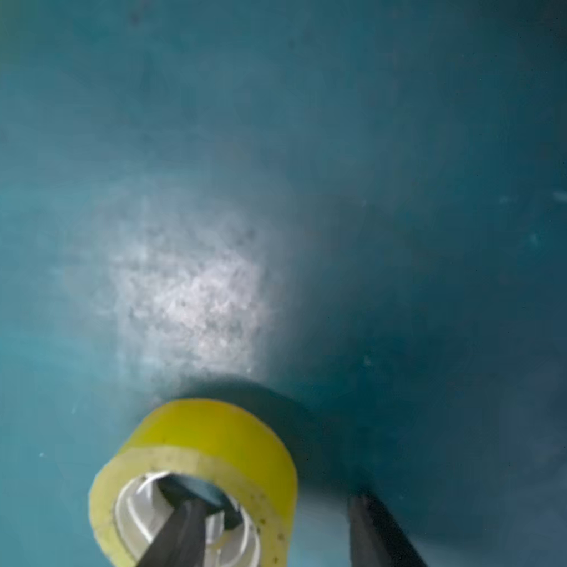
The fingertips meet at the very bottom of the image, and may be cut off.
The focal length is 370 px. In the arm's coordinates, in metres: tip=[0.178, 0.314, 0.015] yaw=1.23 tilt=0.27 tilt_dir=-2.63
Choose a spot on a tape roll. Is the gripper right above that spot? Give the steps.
Tape roll: at (203, 440)
Spot straight below the gripper: (267, 536)
Error right in the picture ≈ -0.014 m
Error up in the picture ≈ 0.029 m
Picture right, in the arm's axes = (cos(yaw), sin(yaw)) = (cos(1.23), sin(1.23)) = (0.334, 0.942)
Picture up, in the arm's axes = (-sin(yaw), cos(yaw)) = (-0.942, 0.334)
Move = error right × picture right + error up × picture up = -0.014 × (0.334, 0.942) + 0.029 × (-0.942, 0.334) = (-0.032, -0.004) m
Goal = tip + move = (0.178, 0.314) + (-0.032, -0.004) = (0.146, 0.310) m
Length of the move = √((-0.032)² + (-0.004)²) = 0.032 m
Lined up (within 0.02 m)? 0.032 ≥ 0.02, so no
